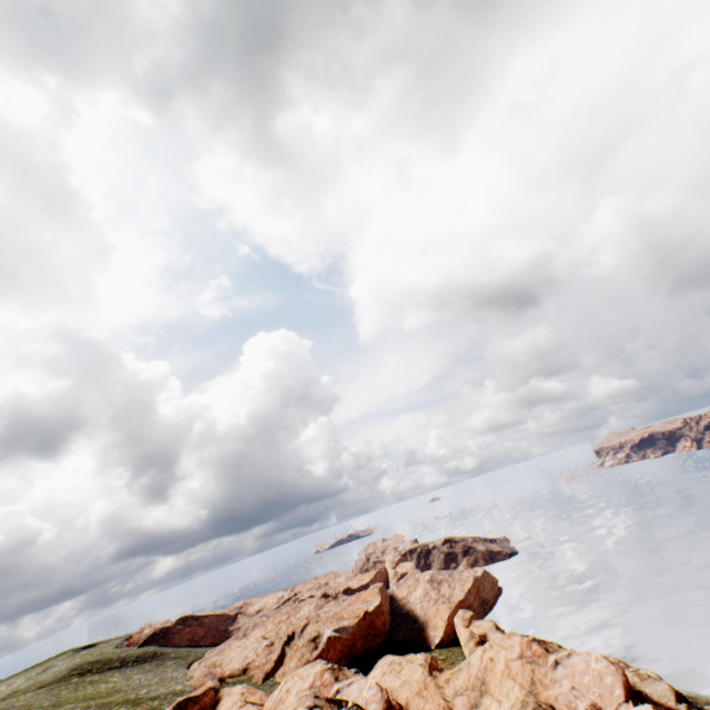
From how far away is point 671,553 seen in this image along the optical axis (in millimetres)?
76125

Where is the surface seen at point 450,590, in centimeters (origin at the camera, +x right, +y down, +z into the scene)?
(2152, 5288, 7962)

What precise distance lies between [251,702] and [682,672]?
5411 cm

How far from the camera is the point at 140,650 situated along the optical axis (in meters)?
75.4

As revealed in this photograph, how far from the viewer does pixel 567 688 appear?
123 ft

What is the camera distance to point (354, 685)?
1628 inches

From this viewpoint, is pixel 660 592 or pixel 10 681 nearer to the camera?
pixel 660 592

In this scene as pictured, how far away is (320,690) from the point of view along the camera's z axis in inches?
1663

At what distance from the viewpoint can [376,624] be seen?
6944cm

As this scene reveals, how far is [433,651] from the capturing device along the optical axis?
6406 cm

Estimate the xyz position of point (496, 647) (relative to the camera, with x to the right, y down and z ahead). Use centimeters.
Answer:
(1784, 3687, 4478)

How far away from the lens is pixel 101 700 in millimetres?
53094

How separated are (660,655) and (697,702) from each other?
1172cm

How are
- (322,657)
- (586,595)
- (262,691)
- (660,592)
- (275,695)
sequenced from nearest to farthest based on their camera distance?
1. (275,695)
2. (262,691)
3. (322,657)
4. (660,592)
5. (586,595)

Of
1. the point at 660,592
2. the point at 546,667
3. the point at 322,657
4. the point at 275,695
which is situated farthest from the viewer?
the point at 660,592

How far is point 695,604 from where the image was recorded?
2226 inches

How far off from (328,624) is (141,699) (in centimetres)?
2958

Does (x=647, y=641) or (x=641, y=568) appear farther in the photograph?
(x=641, y=568)

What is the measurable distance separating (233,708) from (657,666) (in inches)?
2137

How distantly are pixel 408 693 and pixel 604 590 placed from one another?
165 ft

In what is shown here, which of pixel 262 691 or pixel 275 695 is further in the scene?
pixel 262 691

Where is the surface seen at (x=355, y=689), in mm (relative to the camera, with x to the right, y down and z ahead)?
(64, 38394, 40750)

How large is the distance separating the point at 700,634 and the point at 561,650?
25.2m
